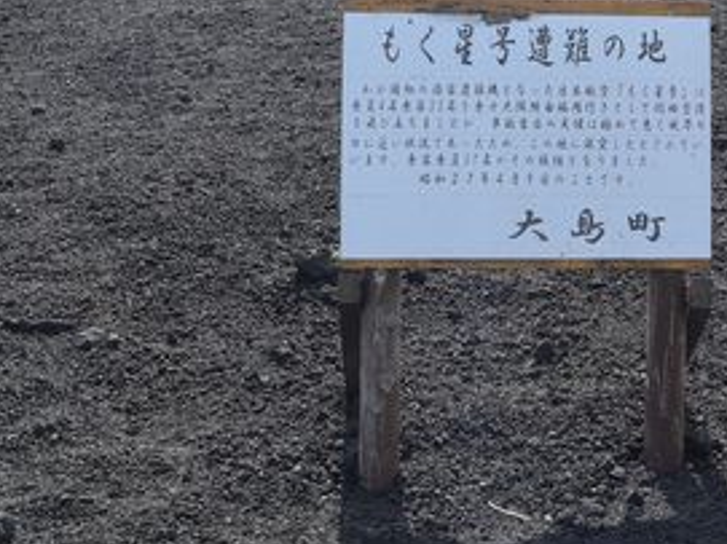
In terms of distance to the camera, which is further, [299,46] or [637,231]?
[299,46]

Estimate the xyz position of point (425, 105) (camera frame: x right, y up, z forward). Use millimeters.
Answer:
(196, 529, 5942)

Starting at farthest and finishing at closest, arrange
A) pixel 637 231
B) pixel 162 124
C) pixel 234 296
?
1. pixel 162 124
2. pixel 234 296
3. pixel 637 231

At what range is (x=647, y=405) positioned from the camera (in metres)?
6.06

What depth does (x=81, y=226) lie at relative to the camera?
7.72 meters

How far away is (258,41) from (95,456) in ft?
13.8

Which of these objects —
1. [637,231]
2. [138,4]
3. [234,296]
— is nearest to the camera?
[637,231]

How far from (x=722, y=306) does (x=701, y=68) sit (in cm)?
136

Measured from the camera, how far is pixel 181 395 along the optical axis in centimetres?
651

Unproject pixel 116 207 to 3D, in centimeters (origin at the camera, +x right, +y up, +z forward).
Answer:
(-102, 27, 788)

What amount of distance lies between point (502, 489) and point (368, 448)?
45 centimetres

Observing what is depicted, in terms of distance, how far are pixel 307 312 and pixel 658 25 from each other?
1.86 meters

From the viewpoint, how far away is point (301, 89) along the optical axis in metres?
9.13

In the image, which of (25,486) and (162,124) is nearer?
(25,486)

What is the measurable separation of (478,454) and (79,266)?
6.55 ft

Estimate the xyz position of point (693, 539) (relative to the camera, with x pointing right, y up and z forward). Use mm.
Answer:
(996, -811, 5631)

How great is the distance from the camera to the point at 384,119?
5930 millimetres

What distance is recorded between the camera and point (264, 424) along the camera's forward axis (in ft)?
20.8

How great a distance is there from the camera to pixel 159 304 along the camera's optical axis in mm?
7102

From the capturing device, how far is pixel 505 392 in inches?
259

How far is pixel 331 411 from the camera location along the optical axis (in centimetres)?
643

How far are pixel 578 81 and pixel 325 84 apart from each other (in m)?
3.35

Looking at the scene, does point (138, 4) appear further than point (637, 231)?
Yes
